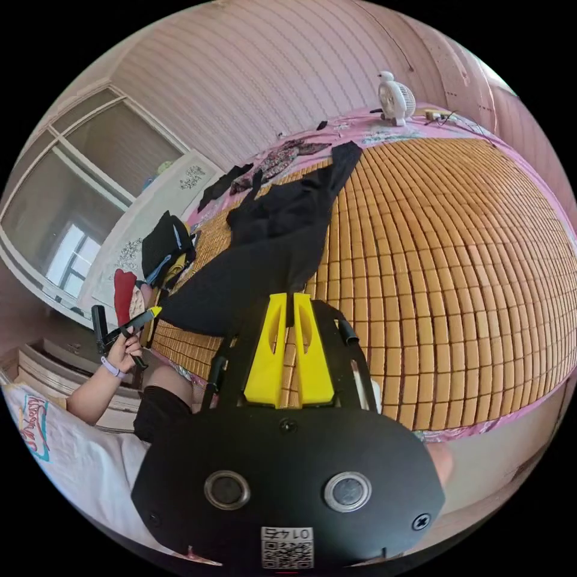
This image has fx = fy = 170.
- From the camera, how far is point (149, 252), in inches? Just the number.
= 24.0
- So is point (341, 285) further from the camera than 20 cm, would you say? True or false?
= true
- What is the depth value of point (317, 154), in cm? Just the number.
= 60.1
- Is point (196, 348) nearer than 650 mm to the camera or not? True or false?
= true
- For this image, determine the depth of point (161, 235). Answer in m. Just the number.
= 0.626
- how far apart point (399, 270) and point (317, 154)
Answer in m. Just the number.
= 0.699
